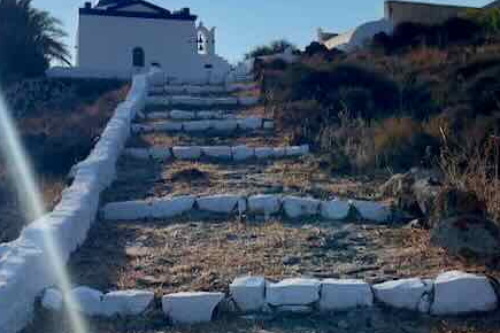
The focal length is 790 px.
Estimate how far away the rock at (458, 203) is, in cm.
532.4
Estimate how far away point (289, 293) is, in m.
4.355
